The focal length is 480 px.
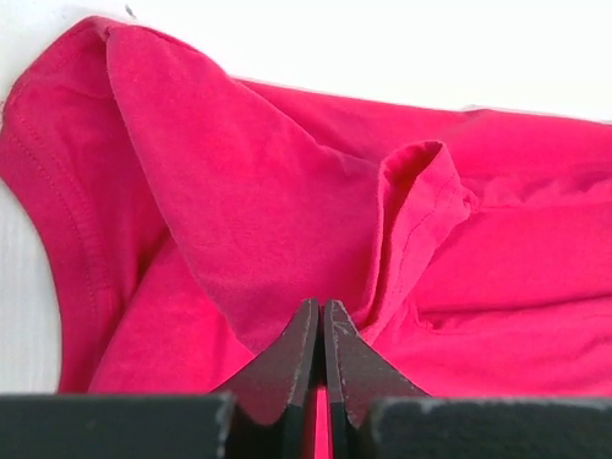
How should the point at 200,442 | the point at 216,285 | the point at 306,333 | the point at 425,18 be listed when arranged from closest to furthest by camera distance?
the point at 200,442
the point at 306,333
the point at 216,285
the point at 425,18

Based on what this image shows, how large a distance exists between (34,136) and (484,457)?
10.44 inches

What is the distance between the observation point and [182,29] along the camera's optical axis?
271 millimetres

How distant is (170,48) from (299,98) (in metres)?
0.076

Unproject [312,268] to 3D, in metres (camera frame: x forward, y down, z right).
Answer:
(0.250, 0.021, 0.004)

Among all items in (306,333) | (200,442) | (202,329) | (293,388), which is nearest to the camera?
(200,442)

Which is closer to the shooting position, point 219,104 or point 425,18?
point 219,104

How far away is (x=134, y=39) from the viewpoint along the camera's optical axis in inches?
9.77

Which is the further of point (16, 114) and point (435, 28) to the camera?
point (435, 28)

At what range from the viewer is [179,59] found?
256 mm

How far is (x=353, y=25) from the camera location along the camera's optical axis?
303mm

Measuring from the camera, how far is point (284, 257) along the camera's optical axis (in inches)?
9.81

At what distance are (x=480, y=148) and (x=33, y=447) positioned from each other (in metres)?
0.336

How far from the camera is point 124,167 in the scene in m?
0.260

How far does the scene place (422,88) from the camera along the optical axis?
1.048 feet

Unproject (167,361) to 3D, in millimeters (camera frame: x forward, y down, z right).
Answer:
(260, 72, -75)

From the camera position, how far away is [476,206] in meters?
0.326

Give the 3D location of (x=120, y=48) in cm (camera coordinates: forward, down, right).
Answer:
(24.5, -8.9, -9.1)

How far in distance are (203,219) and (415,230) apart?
0.113 metres

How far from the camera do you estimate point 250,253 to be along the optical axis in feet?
0.801

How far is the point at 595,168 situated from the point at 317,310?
12.48 inches

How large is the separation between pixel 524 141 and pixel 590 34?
11.0cm

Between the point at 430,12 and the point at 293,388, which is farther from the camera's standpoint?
the point at 430,12
